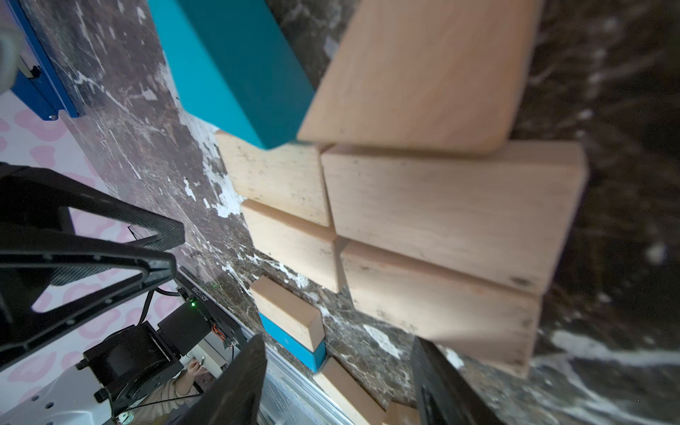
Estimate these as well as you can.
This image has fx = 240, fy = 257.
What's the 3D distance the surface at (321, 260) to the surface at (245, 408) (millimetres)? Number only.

53

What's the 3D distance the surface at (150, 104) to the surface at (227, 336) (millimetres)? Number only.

344

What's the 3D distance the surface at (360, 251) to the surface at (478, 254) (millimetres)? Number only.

38

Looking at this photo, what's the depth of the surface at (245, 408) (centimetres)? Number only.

7.8

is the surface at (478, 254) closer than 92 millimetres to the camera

Yes.

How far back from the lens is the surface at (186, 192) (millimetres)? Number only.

207

